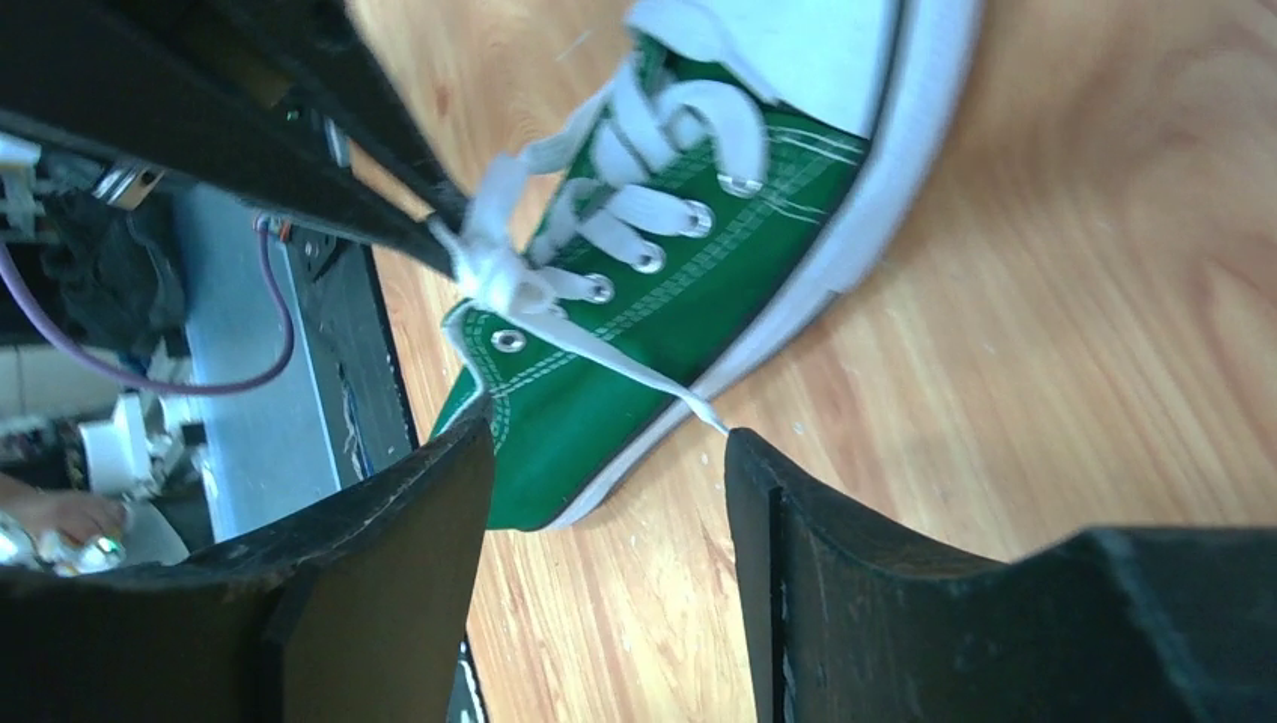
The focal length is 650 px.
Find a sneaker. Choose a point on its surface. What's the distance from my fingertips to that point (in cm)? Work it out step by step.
Where the fingertips would meet: at (606, 436), depth ≈ 14.9 cm
Sneaker: at (747, 149), depth ≈ 15.5 cm
Ahead = object depth - fingertip depth = 15.5 - 14.9 = 0.6 cm
Right of the fingertips ≈ 3.4 cm
Down from the fingertips ≈ -6.8 cm
Straight-line distance = √(ahead² + right² + down²) = √(0.6² + 3.4² + (-6.8)²) = 7.6 cm
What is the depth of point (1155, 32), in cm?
13.3
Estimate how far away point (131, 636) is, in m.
0.046
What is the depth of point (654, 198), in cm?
17.0
